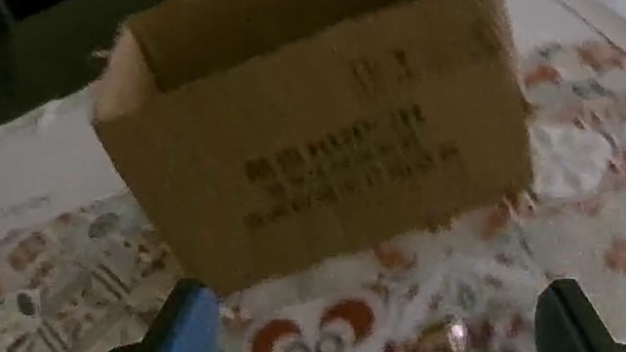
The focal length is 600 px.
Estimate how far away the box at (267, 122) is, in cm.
32.2
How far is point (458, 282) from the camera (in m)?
0.33
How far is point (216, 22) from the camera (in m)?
0.41
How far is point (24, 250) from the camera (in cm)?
48.2
